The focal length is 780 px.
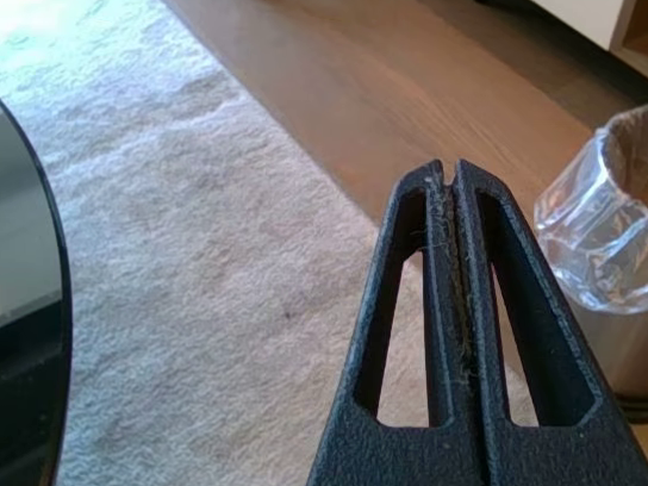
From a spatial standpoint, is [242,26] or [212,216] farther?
[242,26]

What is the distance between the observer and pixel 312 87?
4.297ft

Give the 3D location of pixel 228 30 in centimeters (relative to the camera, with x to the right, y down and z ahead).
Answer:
(-17.1, -38.2, 141.7)

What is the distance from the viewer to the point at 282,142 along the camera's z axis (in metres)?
1.205

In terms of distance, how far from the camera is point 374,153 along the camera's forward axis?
1200 mm

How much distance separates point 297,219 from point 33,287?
0.644 m

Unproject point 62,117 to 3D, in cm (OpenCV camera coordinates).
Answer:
(-40.5, -19.5, 124.4)

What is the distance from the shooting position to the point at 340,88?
1.305 metres

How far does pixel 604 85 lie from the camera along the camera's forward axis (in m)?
1.320

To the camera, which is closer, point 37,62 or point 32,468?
point 32,468

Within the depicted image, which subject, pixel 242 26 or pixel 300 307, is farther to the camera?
pixel 242 26

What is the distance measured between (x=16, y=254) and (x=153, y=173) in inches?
26.99

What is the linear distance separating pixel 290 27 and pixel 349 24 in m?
0.110

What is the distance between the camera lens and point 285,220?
1.097 m

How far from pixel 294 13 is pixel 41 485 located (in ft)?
3.924

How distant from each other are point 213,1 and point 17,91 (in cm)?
40.3

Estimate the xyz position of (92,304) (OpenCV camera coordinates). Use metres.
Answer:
(-0.289, 0.077, 1.003)

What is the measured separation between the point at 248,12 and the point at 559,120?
60.8 centimetres

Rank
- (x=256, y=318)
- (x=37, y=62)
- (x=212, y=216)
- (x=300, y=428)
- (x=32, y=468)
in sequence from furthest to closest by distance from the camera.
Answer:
(x=37, y=62), (x=212, y=216), (x=256, y=318), (x=300, y=428), (x=32, y=468)

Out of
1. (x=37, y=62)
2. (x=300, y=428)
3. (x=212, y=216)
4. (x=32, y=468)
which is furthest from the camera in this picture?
(x=37, y=62)

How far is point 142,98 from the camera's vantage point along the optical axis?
1.277 metres

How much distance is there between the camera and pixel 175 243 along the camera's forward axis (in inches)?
42.14

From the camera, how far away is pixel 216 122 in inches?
48.64
